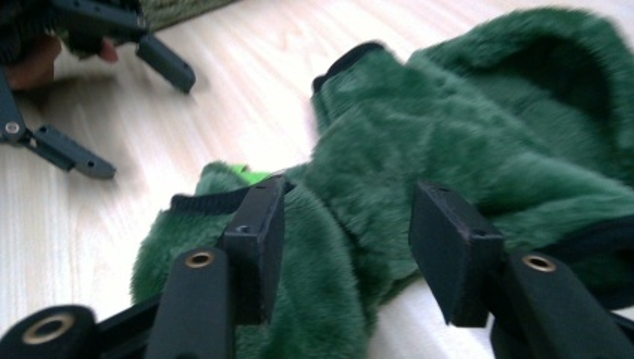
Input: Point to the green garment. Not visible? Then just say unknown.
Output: (449, 141)
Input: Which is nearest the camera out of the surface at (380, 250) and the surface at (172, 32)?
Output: surface at (380, 250)
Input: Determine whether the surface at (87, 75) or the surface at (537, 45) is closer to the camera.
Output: surface at (537, 45)
